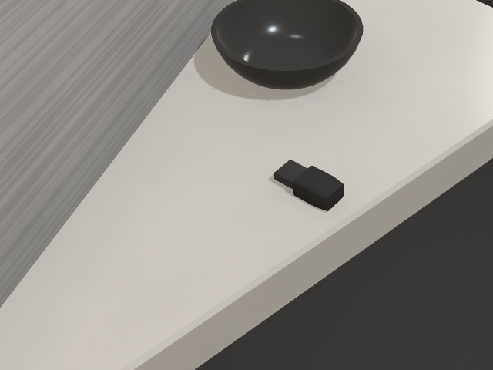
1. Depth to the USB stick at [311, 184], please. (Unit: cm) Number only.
34.2
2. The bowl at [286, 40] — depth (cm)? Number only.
43.8
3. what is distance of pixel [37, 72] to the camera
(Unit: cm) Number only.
29.9
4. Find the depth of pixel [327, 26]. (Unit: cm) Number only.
43.1
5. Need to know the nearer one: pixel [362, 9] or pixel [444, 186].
pixel [444, 186]
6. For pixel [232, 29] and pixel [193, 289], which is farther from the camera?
pixel [232, 29]
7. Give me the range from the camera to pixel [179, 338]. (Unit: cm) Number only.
29.9
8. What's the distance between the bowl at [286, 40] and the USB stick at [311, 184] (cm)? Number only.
12.7
